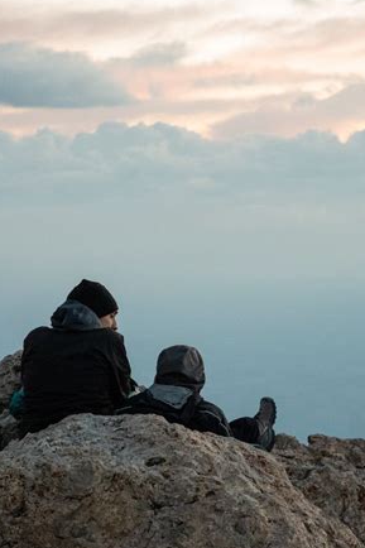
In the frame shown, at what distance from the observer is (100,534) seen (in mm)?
10337

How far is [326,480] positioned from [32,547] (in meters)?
4.83

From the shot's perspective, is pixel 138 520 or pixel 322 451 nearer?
pixel 138 520

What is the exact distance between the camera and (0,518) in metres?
10.4

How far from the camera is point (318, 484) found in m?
13.6

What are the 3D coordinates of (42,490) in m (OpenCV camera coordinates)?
(-1.46, 2.25, 10.44)

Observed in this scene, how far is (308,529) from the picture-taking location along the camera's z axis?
1122cm

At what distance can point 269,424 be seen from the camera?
15.3 m

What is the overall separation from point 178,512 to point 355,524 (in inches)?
158

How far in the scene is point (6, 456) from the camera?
10980 mm

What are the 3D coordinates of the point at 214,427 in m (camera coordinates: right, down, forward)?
(0.42, 2.03, 13.32)

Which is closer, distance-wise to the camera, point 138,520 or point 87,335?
point 138,520

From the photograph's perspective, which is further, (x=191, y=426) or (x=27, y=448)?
(x=191, y=426)

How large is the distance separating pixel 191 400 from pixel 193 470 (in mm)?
2569

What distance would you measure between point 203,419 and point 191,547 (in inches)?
126

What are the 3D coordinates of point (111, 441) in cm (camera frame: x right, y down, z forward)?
(-80, 189, 1136)

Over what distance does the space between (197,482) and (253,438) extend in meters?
4.23

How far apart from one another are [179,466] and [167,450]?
0.95 ft

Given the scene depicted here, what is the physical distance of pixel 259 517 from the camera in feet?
34.7

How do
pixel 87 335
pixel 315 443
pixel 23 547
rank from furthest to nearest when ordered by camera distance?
1. pixel 315 443
2. pixel 87 335
3. pixel 23 547

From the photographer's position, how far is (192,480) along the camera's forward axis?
1073 centimetres

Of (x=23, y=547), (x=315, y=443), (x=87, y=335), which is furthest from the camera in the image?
(x=315, y=443)

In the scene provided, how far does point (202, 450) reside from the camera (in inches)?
446
